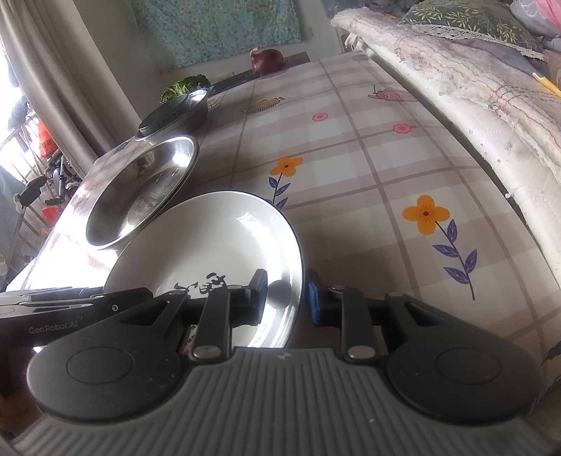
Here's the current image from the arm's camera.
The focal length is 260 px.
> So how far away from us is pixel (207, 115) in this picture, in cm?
45.5 cm
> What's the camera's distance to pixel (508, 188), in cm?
15.3 cm
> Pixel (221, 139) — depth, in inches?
14.4 in
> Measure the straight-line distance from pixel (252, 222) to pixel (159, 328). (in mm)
121 mm
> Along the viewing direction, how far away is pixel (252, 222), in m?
0.180 m
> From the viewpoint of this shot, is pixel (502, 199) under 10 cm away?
No
